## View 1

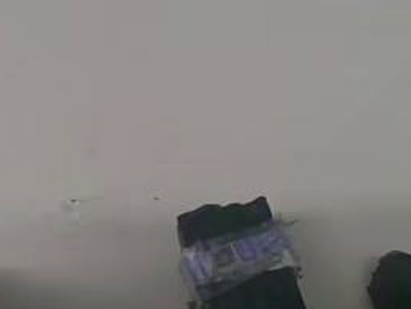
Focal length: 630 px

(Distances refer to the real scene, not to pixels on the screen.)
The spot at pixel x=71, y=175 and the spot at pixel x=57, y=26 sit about 4.2 cm from each other.
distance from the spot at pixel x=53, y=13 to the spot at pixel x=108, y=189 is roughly 5.1 cm
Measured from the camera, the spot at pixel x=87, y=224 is 11.5 cm away.
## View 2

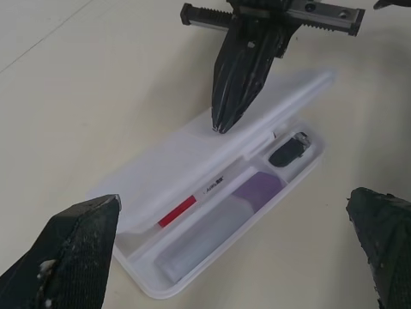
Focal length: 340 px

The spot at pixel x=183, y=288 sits 23.6 cm from the camera.
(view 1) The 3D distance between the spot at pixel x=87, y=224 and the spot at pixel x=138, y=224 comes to 0.9 cm.
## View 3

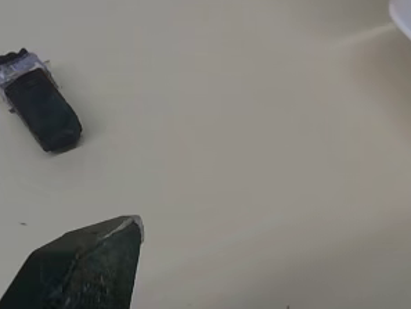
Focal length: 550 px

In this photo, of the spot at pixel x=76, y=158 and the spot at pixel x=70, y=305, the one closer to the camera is the spot at pixel x=70, y=305.
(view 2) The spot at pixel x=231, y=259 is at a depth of 25.0 cm.
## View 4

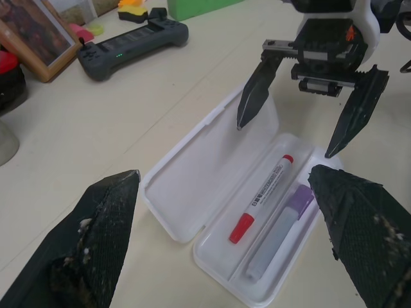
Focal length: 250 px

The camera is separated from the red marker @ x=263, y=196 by 28.9 cm.
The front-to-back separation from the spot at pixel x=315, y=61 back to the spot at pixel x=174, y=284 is 3.9 cm.
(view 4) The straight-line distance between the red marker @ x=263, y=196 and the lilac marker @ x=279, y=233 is 4.5 cm.
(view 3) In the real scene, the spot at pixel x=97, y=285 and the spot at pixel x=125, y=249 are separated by 1.4 cm, point to point.
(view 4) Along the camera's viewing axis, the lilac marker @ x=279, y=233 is 26.2 cm out.
